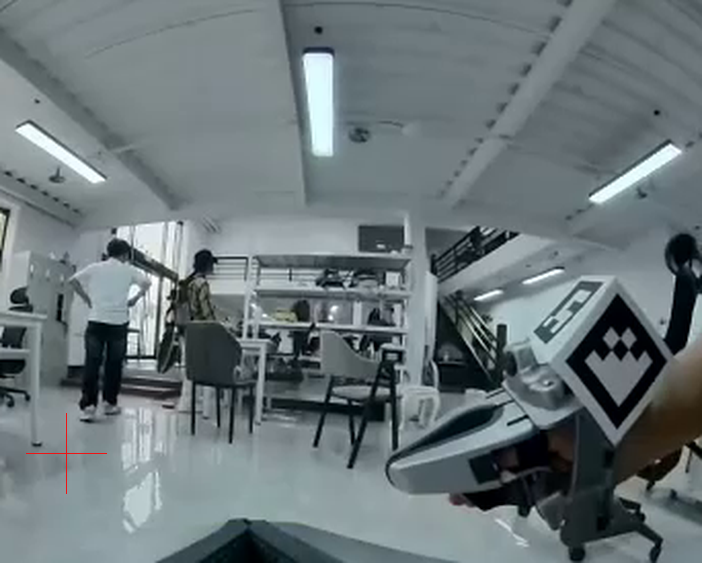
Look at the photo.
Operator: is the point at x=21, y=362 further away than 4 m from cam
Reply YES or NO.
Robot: NO
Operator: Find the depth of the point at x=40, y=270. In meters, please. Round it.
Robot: 2.8 m
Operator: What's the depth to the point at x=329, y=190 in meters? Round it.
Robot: 4.4 m
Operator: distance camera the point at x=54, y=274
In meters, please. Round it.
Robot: 3.1 m
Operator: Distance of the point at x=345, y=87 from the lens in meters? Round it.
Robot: 2.7 m
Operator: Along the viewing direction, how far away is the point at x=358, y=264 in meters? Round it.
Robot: 4.0 m
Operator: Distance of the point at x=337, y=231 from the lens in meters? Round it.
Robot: 6.7 m
